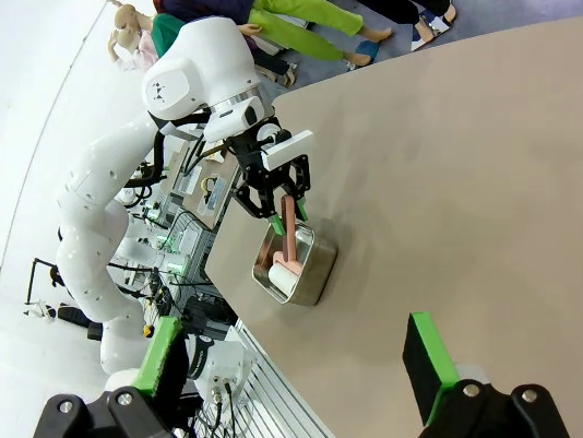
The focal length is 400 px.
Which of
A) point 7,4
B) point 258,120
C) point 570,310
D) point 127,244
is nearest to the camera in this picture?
point 570,310

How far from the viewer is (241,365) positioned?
3.424 feet

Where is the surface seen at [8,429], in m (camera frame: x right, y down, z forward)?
(-2.539, 1.857, 2.507)

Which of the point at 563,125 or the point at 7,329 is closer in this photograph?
the point at 563,125

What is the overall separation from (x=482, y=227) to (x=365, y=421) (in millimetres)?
267

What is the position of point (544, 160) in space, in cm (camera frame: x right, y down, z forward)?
(26.1, -6.2, 34.9)

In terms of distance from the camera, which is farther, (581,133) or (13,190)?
(13,190)

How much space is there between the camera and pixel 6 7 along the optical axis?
3121 mm

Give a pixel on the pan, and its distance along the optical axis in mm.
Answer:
[312, 270], 589 mm

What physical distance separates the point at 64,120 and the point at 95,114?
0.350m

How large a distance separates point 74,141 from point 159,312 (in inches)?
101.65

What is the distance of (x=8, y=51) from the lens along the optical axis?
3246 millimetres

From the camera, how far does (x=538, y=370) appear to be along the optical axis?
0.280 meters

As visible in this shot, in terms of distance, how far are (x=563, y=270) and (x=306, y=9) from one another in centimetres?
236.2

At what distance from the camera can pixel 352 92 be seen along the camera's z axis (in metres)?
0.779

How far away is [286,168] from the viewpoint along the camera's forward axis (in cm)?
58.9

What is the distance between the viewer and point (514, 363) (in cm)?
30.4

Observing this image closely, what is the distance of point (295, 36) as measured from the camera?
2506 millimetres
